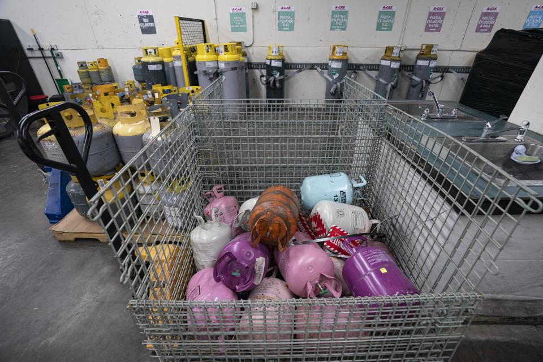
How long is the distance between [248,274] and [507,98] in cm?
345

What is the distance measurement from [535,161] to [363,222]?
3.10 ft

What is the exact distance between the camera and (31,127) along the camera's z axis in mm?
4902

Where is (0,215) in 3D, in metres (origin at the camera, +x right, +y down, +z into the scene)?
(-2.57, 0.33, 2.38)

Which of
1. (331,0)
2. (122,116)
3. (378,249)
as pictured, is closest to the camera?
(378,249)

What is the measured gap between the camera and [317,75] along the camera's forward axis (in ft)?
14.5

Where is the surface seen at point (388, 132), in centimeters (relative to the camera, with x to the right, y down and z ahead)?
(71, -29, 152)

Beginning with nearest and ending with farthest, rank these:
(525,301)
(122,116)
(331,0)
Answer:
(525,301)
(122,116)
(331,0)

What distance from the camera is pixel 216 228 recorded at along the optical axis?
4.22ft

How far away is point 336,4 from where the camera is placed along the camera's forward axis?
12.6 feet

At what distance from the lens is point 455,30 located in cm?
390

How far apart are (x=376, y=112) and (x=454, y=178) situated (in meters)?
0.71

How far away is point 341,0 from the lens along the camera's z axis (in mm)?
3814

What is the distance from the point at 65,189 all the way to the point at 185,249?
5.54 feet

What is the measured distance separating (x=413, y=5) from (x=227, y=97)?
3.10 meters

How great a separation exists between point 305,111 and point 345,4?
3.37m

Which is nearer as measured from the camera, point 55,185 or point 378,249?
point 378,249

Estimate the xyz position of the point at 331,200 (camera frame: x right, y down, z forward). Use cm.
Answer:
(36, 12, 151)

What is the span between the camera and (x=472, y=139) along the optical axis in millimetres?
1516

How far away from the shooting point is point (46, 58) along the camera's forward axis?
4699 mm

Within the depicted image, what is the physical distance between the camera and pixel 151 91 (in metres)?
2.86

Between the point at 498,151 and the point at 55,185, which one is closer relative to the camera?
the point at 498,151
